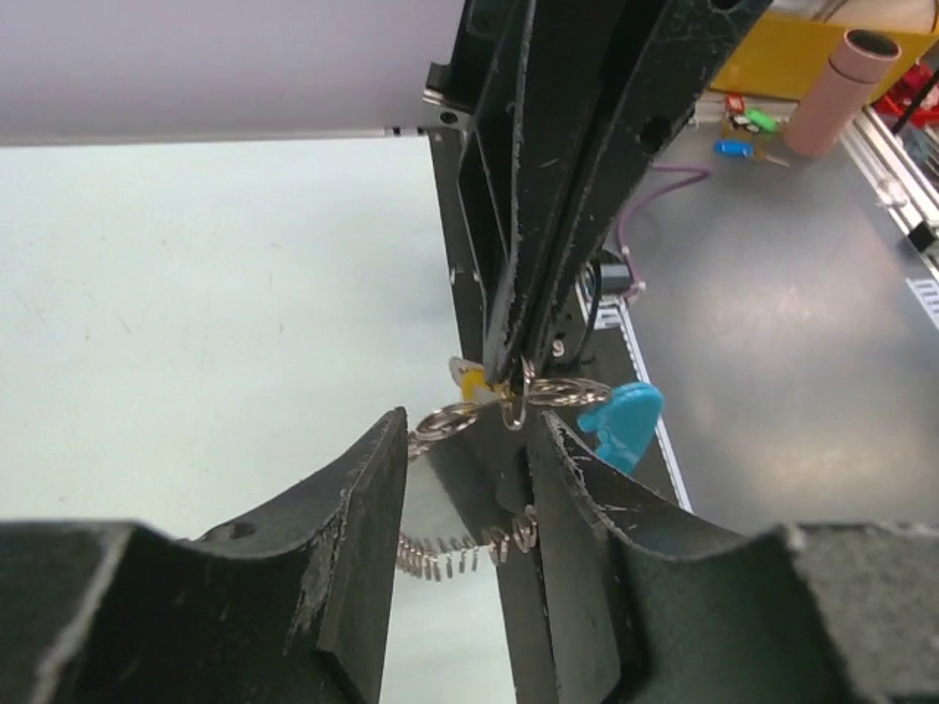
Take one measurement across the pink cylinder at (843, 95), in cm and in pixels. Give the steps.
Physical span ≈ 6.2 cm
Edges: (817, 77), (861, 108)
Apparent span = √((861 - 817)² + (108 - 77)²) = 54 px
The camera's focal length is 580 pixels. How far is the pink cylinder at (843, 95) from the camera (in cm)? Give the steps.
Depth = focal length · physical span / apparent span = 580 · 6.2 / 54 = 66.6 cm
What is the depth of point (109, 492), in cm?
43.9
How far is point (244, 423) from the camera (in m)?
0.479
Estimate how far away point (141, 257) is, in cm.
56.2
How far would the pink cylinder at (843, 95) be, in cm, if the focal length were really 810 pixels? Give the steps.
Depth = focal length · physical span / apparent span = 810 · 6.2 / 54 = 93.0 cm
